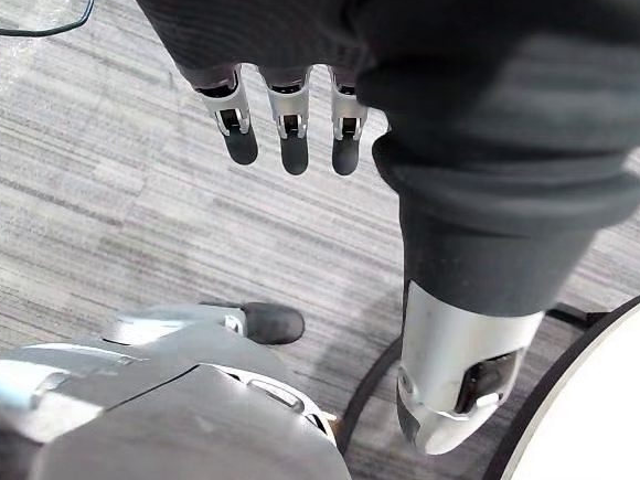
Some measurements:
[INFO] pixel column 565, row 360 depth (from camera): 10 inches.
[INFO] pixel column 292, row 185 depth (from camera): 24 inches.
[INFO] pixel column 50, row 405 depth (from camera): 5 inches.
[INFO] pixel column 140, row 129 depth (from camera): 24 inches.
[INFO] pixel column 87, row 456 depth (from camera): 4 inches.
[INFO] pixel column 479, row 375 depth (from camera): 3 inches.
